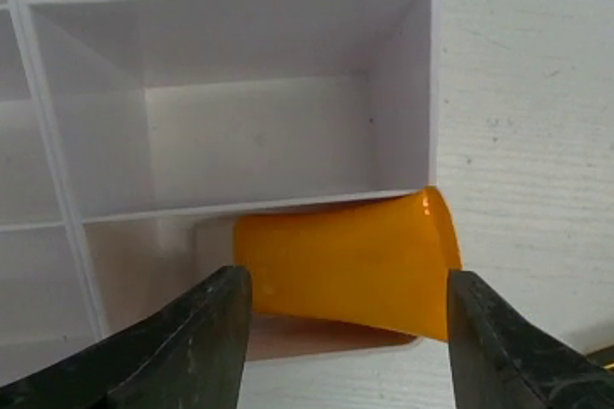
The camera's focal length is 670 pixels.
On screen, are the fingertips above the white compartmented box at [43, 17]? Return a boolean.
false
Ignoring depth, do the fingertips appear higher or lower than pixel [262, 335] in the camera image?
higher
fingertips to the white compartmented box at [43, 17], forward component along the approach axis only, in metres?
~0.053 m
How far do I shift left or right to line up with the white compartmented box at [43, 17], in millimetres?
left by 72 mm
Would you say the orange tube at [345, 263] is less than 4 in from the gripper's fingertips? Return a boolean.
true
